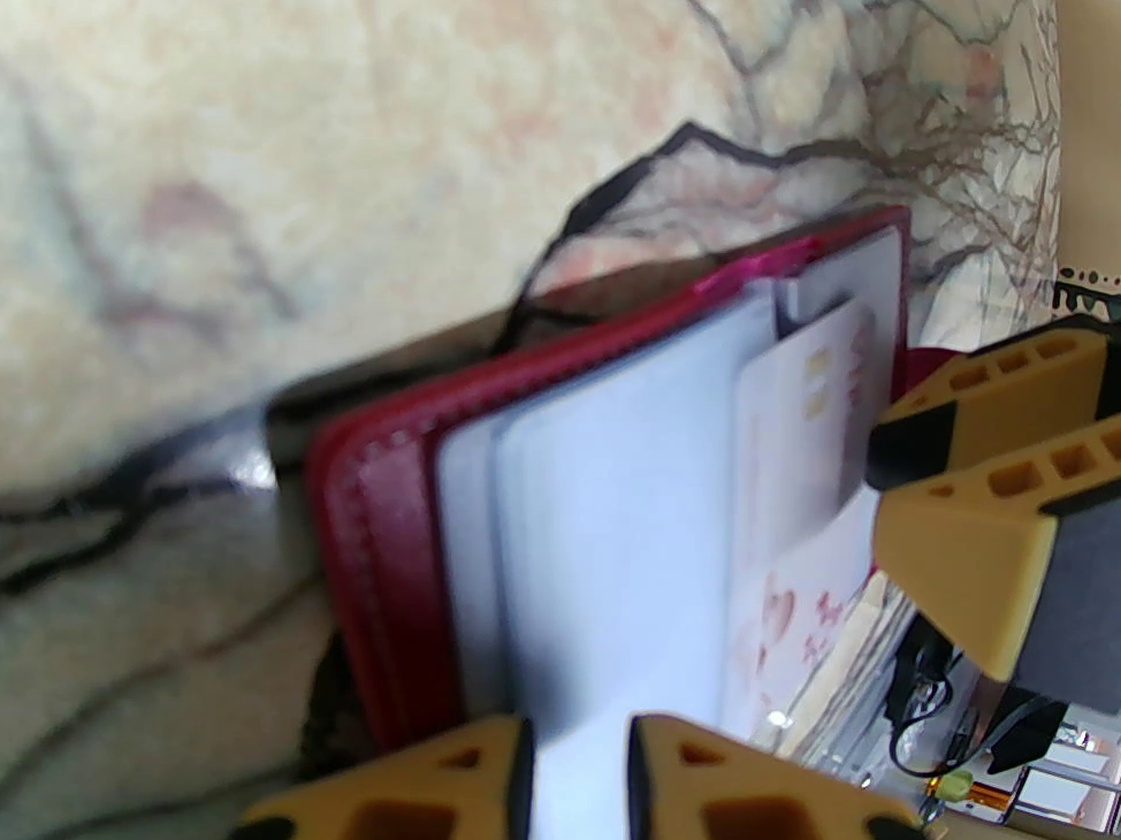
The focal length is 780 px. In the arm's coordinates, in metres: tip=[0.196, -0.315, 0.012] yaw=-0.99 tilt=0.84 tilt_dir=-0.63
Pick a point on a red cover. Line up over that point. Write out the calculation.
Red cover: pixel (370, 465)
Where the gripper would land: (540, 716)
Error right in the picture ≈ -0.021 m
Error up in the picture ≈ 0.040 m
Picture right, in the arm's axes = (cos(yaw), sin(yaw)) = (cos(-0.99), sin(-0.99)) = (0.549, -0.836)
Picture up, in the arm's axes = (-sin(yaw), cos(yaw)) = (0.836, 0.549)
Move = error right × picture right + error up × picture up = -0.021 × (0.549, -0.836) + 0.040 × (0.836, 0.549) = (0.022, 0.040) m
Goal = tip + move = (0.196, -0.315) + (0.022, 0.040) = (0.218, -0.275) m
Distance to move = √(0.022² + 0.040²) = 0.046 m
Lined up already (within 0.02 m)? 0.046 ≥ 0.02, so no
